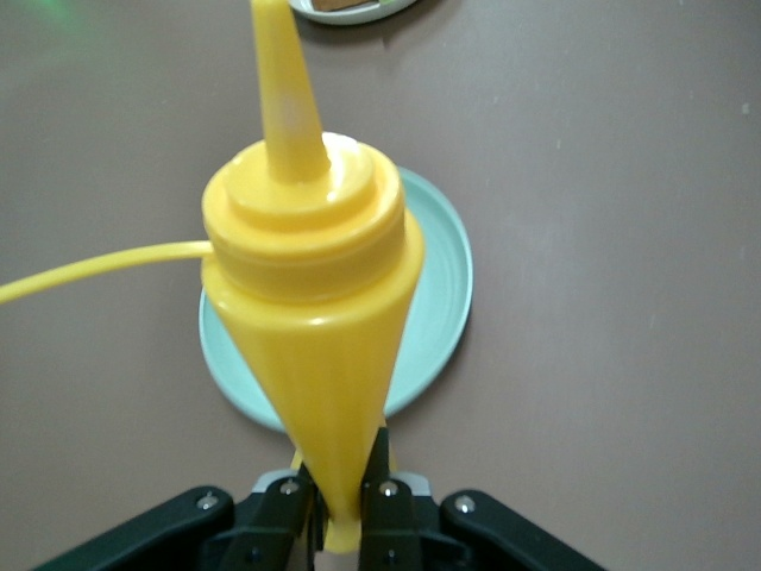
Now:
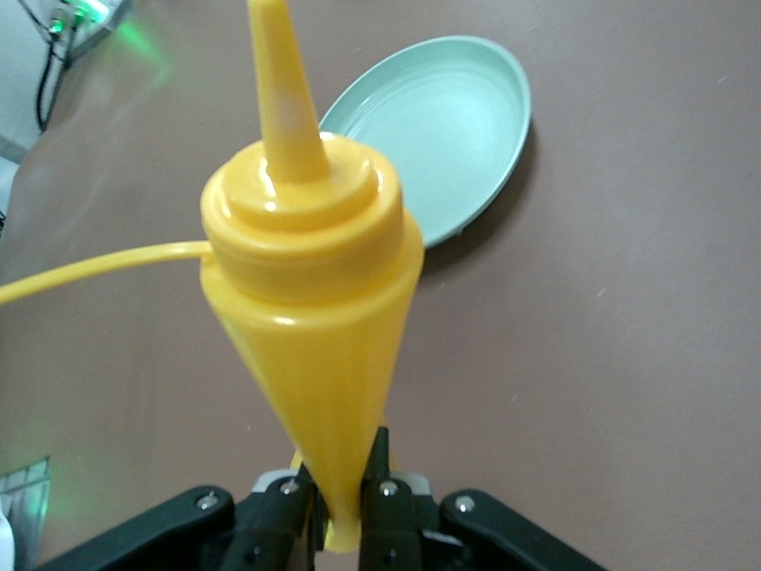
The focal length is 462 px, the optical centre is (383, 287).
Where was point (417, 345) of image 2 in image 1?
hidden
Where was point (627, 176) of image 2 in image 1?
[548, 403]
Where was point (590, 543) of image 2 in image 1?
out of view
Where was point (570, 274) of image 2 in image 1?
hidden
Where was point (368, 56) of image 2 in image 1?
hidden
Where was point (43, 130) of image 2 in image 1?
out of view
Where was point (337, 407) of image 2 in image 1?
moved
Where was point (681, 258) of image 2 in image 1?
[583, 518]
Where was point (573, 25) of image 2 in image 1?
[525, 199]
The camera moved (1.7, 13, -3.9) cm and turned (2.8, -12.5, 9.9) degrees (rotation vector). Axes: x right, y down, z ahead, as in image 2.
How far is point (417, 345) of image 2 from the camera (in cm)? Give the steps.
Same point in image 1: hidden, so can't triangulate
Depth ≈ 31.5 cm
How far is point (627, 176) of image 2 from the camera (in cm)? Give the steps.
Same point in image 1: (548, 403)
Lens distortion: small
Without the rotation = (548, 403) rotated by (-2.8, 12.5, -9.9) degrees = (699, 399)
Parallax in y = 399 − 176 = 223 px
Pixels from centre = 399 − 287 = 112 px
Depth = (focal length × move down − pixels from centre × move ahead) / parallax = (462 × 13 − 112 × (-3.9)) / 223 = (6006 − (-436.8)) / 223 = 6442.8 / 223 = 28.9 cm
